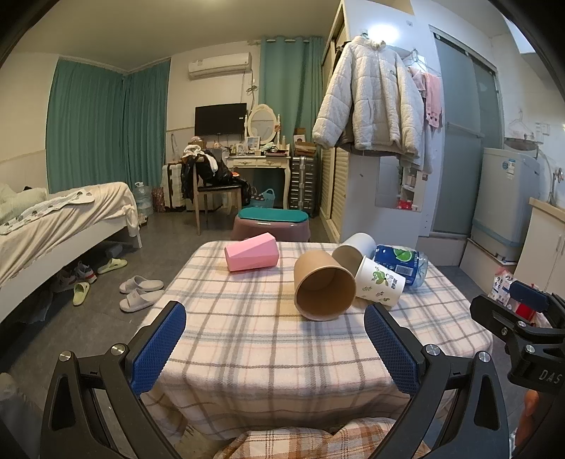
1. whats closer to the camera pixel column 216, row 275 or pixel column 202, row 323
pixel column 202, row 323
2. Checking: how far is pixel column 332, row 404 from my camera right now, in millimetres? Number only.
208
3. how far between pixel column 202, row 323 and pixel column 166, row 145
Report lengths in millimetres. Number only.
3285
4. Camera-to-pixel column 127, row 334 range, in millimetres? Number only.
803
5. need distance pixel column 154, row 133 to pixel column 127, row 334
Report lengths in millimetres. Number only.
3062
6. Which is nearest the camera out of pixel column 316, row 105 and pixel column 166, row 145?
pixel column 316, row 105
